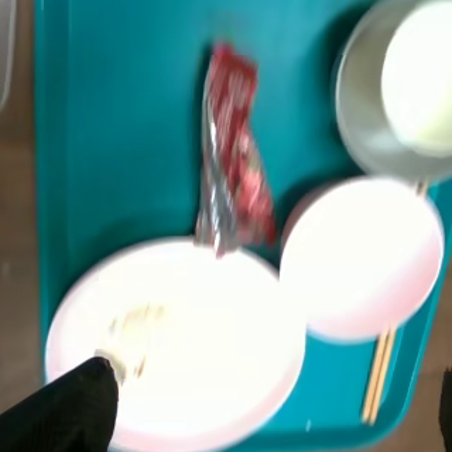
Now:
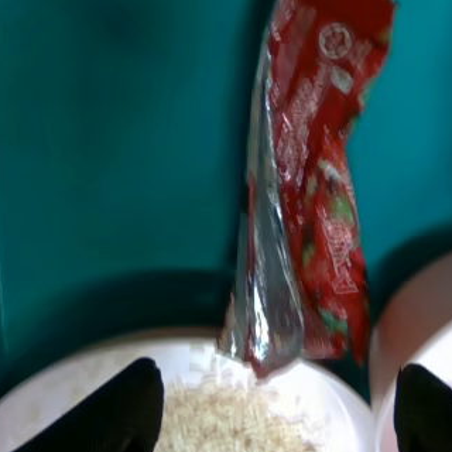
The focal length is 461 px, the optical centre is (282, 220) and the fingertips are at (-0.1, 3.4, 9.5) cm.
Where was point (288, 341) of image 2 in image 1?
[232, 236]
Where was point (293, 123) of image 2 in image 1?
[221, 122]
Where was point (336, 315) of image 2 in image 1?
[257, 223]
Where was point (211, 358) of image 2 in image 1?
[190, 248]
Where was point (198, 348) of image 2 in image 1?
[184, 244]
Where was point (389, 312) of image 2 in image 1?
[286, 223]
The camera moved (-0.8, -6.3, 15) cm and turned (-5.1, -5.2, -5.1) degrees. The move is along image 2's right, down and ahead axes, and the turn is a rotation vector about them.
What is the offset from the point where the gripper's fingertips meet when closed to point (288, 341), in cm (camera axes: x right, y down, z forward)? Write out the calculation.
Match in image 1: (232, 236)
Lens distortion: small
Without the rotation = (232, 236) rotated by (5.1, 5.2, 5.1) degrees = (275, 192)
Shift in y = 192 - 341 = -149 px
Pixels from centre = 192 - 220 = -28 px
Depth = (focal length * move down - pixels from centre * move ahead) / shift = (461 * (-6.3) - (-28) * 15) / (-149) = (-2904.3 - (-420)) / (-149) = -2484.3 / (-149) = 16.7 cm
Right of the camera = (x - centre x) * depth / focal length = (288 - 282) * 16.7 / 461 = 0.2 cm
Down from the camera = (y - centre y) * depth / focal length = (341 - 220) * 16.7 / 461 = 4.4 cm
From the fingertips = (right, down, depth) - fingertips = (0.2, 4.4, 16.7) - (-0.1, 3.4, 9.5) = (0.3, 1.0, 7.2) cm
Between the fingers? no
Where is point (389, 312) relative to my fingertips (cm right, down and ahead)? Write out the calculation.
Match in image 1: (286, 223)
Lens distortion: small
Without the rotation = (286, 223) rotated by (5.1, 5.2, 5.1) degrees = (330, 184)
Shift in y = 184 - 312 = -128 px
Pixels from centre = 184 - 220 = -36 px
Depth = (focal length * move down - pixels from centre * move ahead) / shift = (461 * (-6.3) - (-36) * 15) / (-128) = (-2904.3 - (-540)) / (-128) = -2364.3 / (-128) = 18.5 cm
Right of the camera = (x - centre x) * depth / focal length = (389 - 282) * 18.5 / 461 = 4.3 cm
Down from the camera = (y - centre y) * depth / focal length = (312 - 220) * 18.5 / 461 = 3.7 cm
From the fingertips = (right, down, depth) - fingertips = (4.3, 3.7, 18.5) - (-0.1, 3.4, 9.5) = (4.4, 0.3, 9.0) cm
Between the fingers? no
